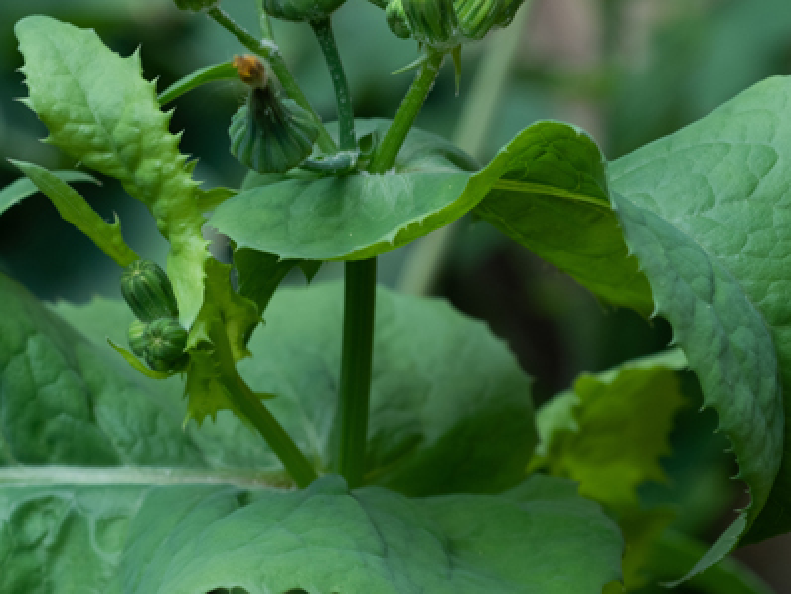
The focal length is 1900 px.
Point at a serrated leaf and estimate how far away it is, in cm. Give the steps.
Pixel: (116, 136)
Endpoints: (36, 16), (199, 306)
Apparent size = √((199 - 36)² + (306 - 16)²) = 333 px
Physical size ≈ 4.5 cm
Depth = focal length · physical size / apparent size = 1900 · 4.5 / 333 = 25.7 cm
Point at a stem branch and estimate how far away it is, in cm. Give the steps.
Pixel: (338, 84)
Endpoints: (322, 20), (352, 149)
Apparent size = √((352 - 322)² + (149 - 20)²) = 132 px
Physical size ≈ 1.8 cm
Depth = focal length · physical size / apparent size = 1900 · 1.8 / 132 = 25.9 cm
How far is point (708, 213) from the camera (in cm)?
24.5
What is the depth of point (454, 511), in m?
0.265
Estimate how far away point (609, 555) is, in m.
0.251
